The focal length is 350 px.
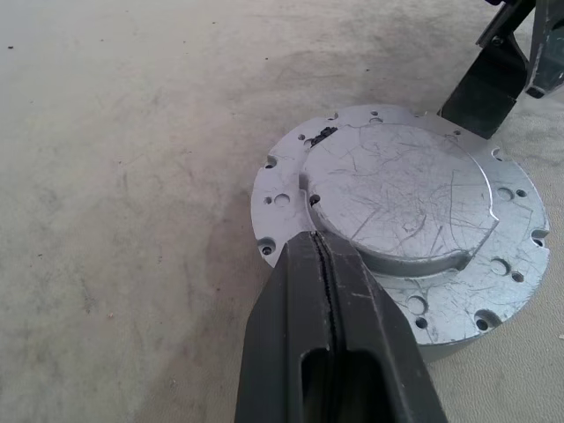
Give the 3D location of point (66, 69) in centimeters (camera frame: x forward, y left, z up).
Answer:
(20.5, 12.8, 8.7)

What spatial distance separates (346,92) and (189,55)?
0.328 feet

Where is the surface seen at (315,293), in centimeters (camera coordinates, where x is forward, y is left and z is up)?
(6.6, -0.7, -1.5)

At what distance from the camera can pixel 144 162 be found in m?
0.160

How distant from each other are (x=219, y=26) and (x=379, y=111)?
15.2cm

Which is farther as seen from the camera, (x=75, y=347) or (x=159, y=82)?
(x=159, y=82)

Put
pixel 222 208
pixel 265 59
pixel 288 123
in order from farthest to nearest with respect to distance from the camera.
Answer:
1. pixel 265 59
2. pixel 288 123
3. pixel 222 208

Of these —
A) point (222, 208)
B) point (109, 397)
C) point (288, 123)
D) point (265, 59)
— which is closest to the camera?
point (109, 397)

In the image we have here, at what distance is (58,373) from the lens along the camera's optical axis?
10.8 cm

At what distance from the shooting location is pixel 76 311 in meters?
0.119

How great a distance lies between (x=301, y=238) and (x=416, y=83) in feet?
0.498

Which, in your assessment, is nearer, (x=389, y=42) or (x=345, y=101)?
(x=345, y=101)

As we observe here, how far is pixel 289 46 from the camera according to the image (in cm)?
22.1

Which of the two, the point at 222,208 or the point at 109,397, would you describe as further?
the point at 222,208

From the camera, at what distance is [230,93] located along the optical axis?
0.191 m

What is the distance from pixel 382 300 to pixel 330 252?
0.89 inches

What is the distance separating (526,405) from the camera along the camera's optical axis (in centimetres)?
10.3

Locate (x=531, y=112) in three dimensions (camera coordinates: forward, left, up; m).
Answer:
(0.185, -0.135, 0.055)

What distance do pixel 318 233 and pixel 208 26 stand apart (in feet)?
0.655

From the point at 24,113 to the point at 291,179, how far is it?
0.515ft

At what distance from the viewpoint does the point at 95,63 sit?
0.208 meters

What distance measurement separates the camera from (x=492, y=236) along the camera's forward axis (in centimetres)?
10.6

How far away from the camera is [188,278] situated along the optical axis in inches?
4.97
